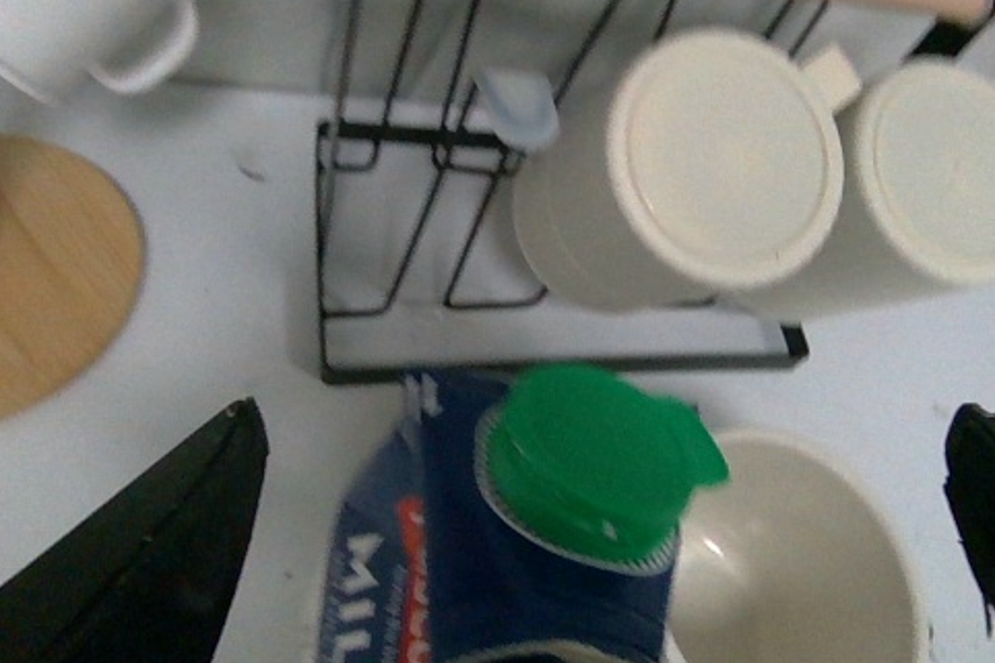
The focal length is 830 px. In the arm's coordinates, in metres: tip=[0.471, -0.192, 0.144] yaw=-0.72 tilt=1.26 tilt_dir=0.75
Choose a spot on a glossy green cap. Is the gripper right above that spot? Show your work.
Glossy green cap: pixel (599, 465)
Where the gripper would land: (546, 463)
Gap right in the picture ≈ 0.008 m
Gap up in the picture ≈ 0.000 m
Picture right, in the arm's axes = (cos(yaw), sin(yaw)) = (cos(-0.72), sin(-0.72)) = (0.752, -0.659)
Picture up, in the arm's axes = (-sin(yaw), cos(yaw)) = (0.659, 0.752)
Move = gap right × picture right + gap up × picture up = 0.008 × (0.752, -0.659) + 0.000 × (0.659, 0.752) = (0.006, -0.005) m
Goal = tip + move = (0.471, -0.192) + (0.006, -0.005) = (0.477, -0.197) m
Distance to move = √(0.006² + (-0.005)²) = 0.008 m
Lined up (within 0.02 m)? 0.008 < 0.02, so yes
